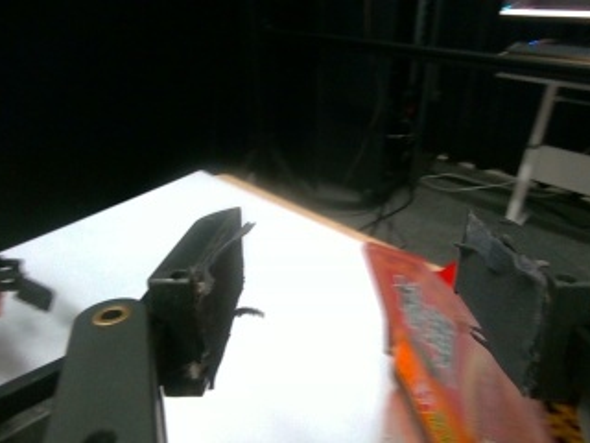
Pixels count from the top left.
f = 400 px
<question>Which of the two, point column 8, row 239 or point column 270, row 233, is further from the camera?
(A) point column 270, row 233
(B) point column 8, row 239</question>
<answer>B</answer>
<question>Which of the two, point column 45, row 152 or point column 461, row 189, is further from the camera?
(A) point column 461, row 189
(B) point column 45, row 152</question>
<answer>A</answer>
<question>Which of the two, point column 408, row 72 or point column 32, row 338, is further from the camera?
(A) point column 32, row 338
(B) point column 408, row 72</question>
<answer>B</answer>
